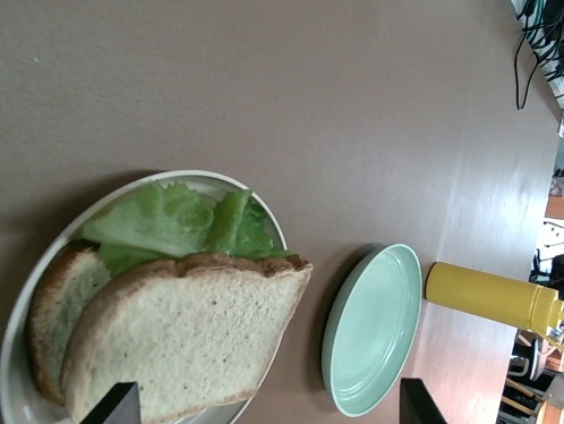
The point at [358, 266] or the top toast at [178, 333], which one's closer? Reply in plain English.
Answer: Of the top toast at [178, 333] and the point at [358, 266], the camera is closer to the top toast at [178, 333].
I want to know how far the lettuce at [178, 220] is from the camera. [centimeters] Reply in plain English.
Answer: The depth of the lettuce at [178, 220] is 24.3 centimeters.
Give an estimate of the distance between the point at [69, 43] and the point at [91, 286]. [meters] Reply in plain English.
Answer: The point at [69, 43] and the point at [91, 286] are 0.126 meters apart.
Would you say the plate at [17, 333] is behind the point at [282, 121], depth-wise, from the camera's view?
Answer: no
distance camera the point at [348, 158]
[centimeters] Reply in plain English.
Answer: The point at [348, 158] has a depth from the camera of 43.5 centimeters.
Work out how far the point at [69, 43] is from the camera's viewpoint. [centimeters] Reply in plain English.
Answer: In camera coordinates, the point at [69, 43] has a depth of 22.6 centimeters.
